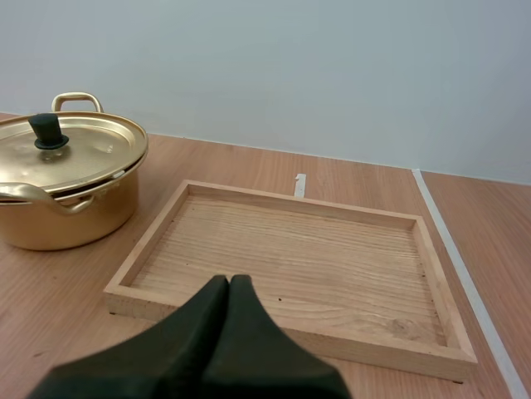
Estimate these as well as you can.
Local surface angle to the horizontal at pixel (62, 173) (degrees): 4
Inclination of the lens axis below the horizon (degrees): 35
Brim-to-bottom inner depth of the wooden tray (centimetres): 1.6
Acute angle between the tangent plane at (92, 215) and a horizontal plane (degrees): 76
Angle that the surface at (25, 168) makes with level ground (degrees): 7
